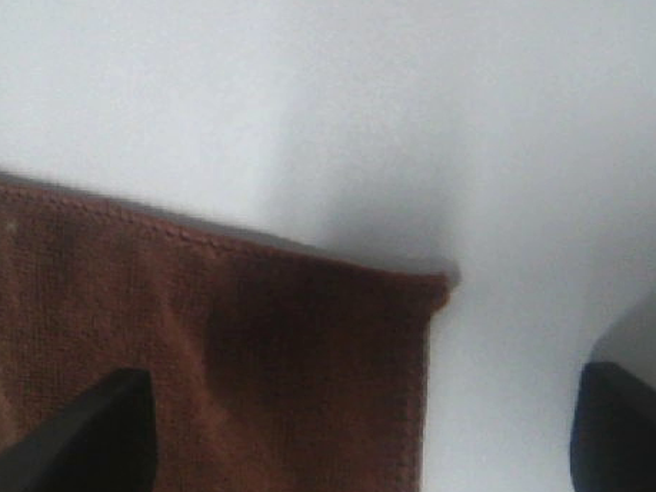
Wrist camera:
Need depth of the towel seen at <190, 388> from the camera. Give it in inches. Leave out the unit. 6
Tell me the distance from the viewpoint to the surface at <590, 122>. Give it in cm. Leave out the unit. 10
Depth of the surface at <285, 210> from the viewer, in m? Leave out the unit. 0.12
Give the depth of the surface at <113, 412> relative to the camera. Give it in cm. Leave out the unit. 11
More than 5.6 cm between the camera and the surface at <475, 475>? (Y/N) Y.
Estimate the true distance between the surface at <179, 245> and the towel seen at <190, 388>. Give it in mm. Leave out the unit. 29
